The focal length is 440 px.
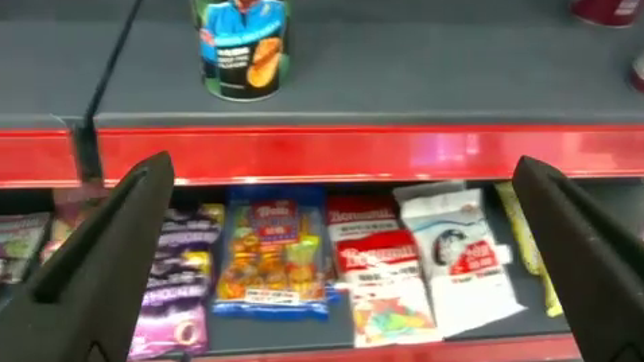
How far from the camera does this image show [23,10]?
1.294 ft

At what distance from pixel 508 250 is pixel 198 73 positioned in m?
0.59

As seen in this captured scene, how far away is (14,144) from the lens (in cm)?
28.8

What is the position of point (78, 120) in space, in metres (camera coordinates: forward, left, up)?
(0.290, 0.163, 0.040)

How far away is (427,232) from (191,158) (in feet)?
1.60

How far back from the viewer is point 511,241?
0.76 metres

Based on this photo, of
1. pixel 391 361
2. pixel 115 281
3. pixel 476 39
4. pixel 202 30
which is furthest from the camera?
pixel 391 361

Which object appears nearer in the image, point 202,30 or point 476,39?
point 202,30

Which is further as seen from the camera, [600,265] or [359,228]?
[359,228]

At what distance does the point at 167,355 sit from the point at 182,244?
17.1cm

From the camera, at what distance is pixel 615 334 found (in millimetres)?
85

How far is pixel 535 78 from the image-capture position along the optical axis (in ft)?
1.18

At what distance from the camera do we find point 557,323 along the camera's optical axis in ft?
2.21

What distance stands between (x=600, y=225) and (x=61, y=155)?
30.7 cm

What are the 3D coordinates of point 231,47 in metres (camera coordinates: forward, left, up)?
(0.283, 0.059, 0.086)

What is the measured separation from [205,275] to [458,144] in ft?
1.53

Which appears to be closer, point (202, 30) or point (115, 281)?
point (115, 281)

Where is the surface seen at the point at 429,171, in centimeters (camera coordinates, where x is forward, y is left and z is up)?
(31.9, -7.7, 0.6)

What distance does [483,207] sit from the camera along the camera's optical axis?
0.81 meters

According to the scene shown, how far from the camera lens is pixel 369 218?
73.4cm

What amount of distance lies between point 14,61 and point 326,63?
0.799ft

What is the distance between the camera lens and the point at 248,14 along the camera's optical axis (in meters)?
0.27

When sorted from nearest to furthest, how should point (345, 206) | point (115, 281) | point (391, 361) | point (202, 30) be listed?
1. point (115, 281)
2. point (202, 30)
3. point (391, 361)
4. point (345, 206)
